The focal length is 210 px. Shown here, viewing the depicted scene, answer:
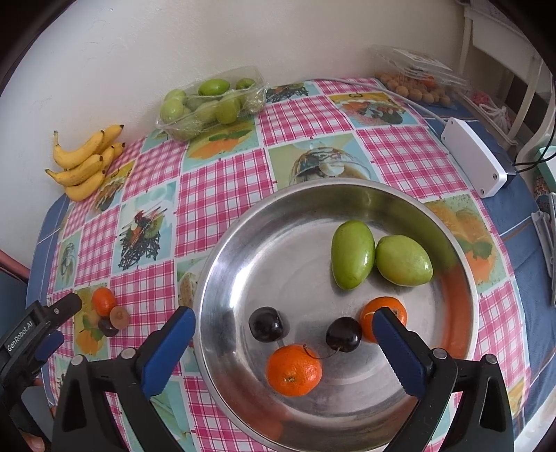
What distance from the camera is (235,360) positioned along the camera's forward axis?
15.8cm

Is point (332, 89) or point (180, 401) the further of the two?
point (332, 89)

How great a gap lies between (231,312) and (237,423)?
3.78 inches

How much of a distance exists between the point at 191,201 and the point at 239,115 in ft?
0.523

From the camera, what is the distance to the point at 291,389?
0.122 meters

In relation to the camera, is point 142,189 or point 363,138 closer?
point 363,138

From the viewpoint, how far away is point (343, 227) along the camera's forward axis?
0.540 ft

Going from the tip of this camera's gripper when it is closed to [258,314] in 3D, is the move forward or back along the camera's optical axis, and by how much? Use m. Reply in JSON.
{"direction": "forward", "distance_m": 0.030}

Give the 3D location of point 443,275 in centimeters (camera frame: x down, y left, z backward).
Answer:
(2.7, -14.4, -15.0)

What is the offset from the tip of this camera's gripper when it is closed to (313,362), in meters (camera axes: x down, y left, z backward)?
(0.045, -0.021, -0.002)

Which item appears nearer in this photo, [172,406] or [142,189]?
[172,406]

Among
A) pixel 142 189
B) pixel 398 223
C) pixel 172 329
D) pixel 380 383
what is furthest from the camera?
pixel 142 189

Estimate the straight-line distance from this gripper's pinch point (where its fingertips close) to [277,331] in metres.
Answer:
0.037

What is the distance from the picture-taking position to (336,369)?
149 mm

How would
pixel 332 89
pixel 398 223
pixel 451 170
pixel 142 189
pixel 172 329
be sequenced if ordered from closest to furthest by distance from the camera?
pixel 172 329, pixel 398 223, pixel 451 170, pixel 142 189, pixel 332 89

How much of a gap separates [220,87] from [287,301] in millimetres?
339

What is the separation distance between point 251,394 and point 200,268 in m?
0.131

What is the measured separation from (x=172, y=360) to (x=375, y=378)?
153 millimetres

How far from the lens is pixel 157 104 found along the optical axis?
1.035 ft

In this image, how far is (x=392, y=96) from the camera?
283 millimetres

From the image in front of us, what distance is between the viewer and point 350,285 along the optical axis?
0.502ft

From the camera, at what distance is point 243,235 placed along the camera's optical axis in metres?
0.182

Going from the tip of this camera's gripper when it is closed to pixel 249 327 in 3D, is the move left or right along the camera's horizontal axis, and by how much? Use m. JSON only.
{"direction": "left", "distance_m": 0.029}

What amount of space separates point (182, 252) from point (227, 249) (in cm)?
7.6

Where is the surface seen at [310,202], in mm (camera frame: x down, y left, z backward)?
(-39, -26, -190)

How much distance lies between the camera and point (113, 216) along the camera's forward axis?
0.267m

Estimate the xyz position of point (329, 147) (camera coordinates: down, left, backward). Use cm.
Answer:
(-12.1, -5.9, -24.2)
